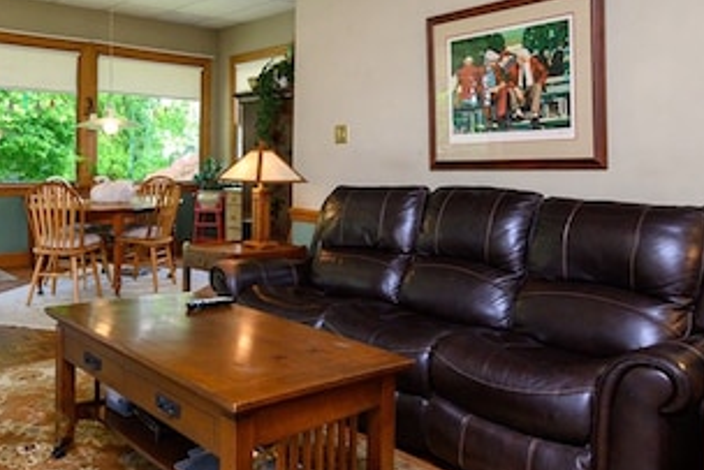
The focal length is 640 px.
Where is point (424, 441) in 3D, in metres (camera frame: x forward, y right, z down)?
(2.47, 0.24, 0.74)

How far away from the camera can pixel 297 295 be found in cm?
313

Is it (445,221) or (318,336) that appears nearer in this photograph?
(318,336)

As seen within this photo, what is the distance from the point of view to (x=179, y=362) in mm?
1826

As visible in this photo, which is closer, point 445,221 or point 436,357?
point 436,357

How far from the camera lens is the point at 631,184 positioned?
9.77 feet

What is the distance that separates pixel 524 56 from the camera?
126 inches

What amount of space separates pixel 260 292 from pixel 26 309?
2386 millimetres

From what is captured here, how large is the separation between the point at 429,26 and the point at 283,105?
7.37 feet

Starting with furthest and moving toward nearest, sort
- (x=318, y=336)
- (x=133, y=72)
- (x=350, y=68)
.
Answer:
(x=133, y=72)
(x=350, y=68)
(x=318, y=336)

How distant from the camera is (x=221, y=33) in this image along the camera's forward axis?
7.72m

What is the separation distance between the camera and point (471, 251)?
2.97m

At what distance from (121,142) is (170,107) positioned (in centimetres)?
79

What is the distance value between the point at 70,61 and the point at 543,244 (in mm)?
5535

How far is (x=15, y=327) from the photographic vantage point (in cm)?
400

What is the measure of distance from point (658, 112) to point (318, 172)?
6.67 ft

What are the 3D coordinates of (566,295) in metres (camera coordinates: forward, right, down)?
(2.58, 0.76, 0.21)

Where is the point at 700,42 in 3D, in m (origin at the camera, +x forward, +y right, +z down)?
(2.74, 1.34, -0.77)

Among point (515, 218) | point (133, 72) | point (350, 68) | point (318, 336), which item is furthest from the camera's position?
point (133, 72)

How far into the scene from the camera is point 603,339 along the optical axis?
2418mm

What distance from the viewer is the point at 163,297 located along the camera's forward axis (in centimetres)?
266

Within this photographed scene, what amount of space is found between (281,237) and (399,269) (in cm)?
276

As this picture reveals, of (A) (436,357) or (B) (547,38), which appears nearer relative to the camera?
(A) (436,357)
